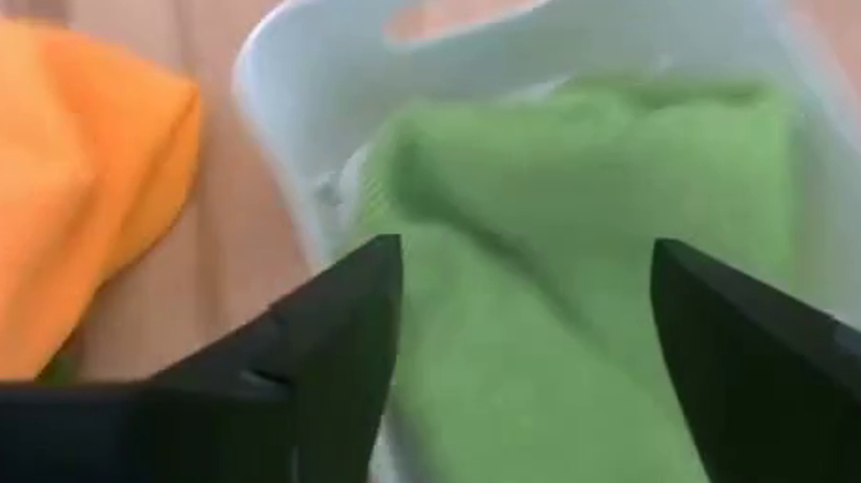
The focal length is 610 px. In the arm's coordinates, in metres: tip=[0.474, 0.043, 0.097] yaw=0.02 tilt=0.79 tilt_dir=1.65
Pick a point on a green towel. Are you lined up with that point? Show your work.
Green towel: at (529, 191)
Going straight down, the gripper lands at: (527, 311)
Error right in the picture ≈ 0.002 m
Error up in the picture ≈ 0.028 m
Picture right, in the arm's axes = (cos(yaw), sin(yaw)) = (cos(0.02), sin(0.02)) = (1.000, 0.020)
Picture up, in the arm's axes = (-sin(yaw), cos(yaw)) = (-0.020, 1.000)
Move = error right * picture right + error up * picture up = 0.002 * (1.000, 0.020) + 0.028 * (-0.020, 1.000) = (0.001, 0.028) m
New position = tip + move = (0.474, 0.043) + (0.001, 0.028) = (0.475, 0.071) m
Length of the move = sqrt(0.001^2 + 0.028^2) = 0.028 m
Lined up (within 0.02 m)? 0.028 >= 0.02, so no
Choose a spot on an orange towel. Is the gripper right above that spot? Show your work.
Orange towel: at (33, 131)
Going straight down, the gripper lands at: (527, 311)
Error right in the picture ≈ -0.134 m
Error up in the picture ≈ 0.046 m
Picture right, in the arm's axes = (cos(yaw), sin(yaw)) = (cos(0.02), sin(0.02)) = (1.000, 0.020)
Picture up, in the arm's axes = (-sin(yaw), cos(yaw)) = (-0.020, 1.000)
Move = error right * picture right + error up * picture up = -0.134 * (1.000, 0.020) + 0.046 * (-0.020, 1.000) = (-0.135, 0.043) m
New position = tip + move = (0.474, 0.043) + (-0.135, 0.043) = (0.339, 0.086) m
Length of the move = sqrt((-0.135)^2 + 0.043^2) = 0.142 m
Lined up (within 0.02 m)? 0.142 >= 0.02, so no
